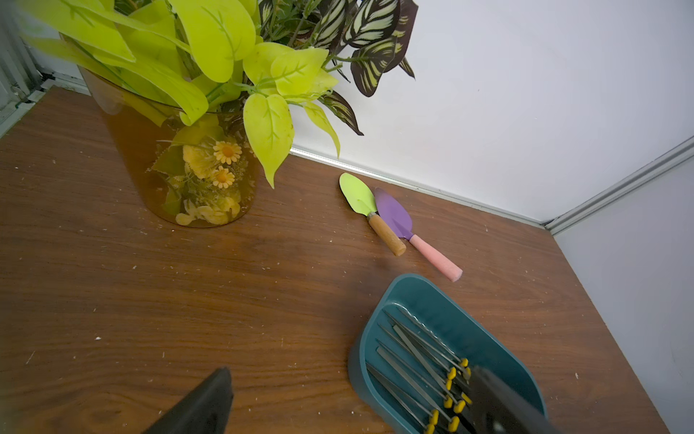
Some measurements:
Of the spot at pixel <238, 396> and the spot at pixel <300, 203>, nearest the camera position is the spot at pixel <238, 396>.
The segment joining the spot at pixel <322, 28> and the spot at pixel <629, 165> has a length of 30.8 in.
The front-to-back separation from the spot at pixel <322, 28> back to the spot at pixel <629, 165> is 15.1 in.
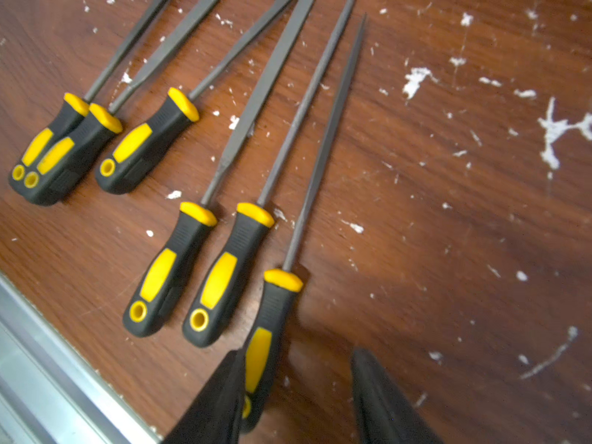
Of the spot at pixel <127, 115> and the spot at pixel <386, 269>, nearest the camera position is the spot at pixel <386, 269>.
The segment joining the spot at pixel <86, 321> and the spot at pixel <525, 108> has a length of 9.2 in.
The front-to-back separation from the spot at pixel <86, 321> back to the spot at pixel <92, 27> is 1.0 in.
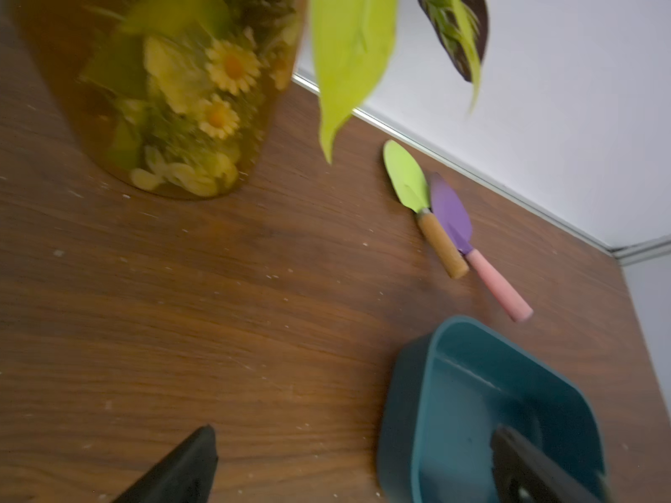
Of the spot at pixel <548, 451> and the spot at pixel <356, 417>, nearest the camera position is the spot at pixel <356, 417>.
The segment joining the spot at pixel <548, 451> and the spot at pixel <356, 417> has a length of 9.7 in.
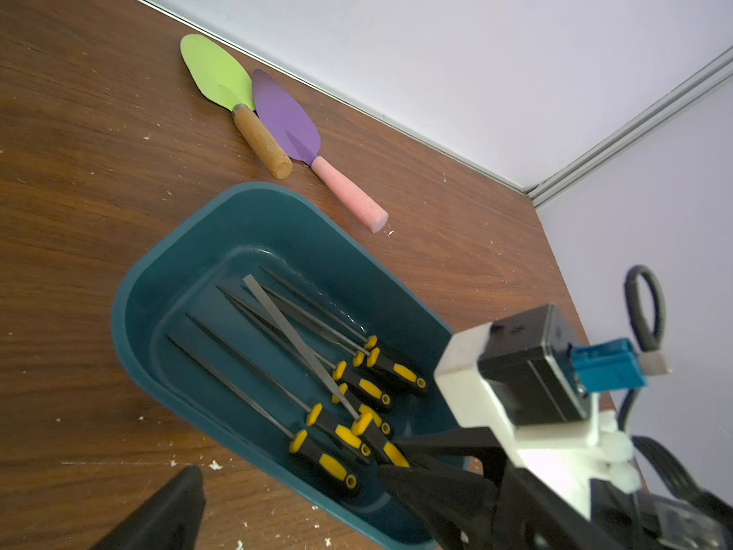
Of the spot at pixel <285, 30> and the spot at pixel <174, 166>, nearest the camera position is the spot at pixel <174, 166>.
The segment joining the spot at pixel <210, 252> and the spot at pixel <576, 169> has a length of 28.3 in.
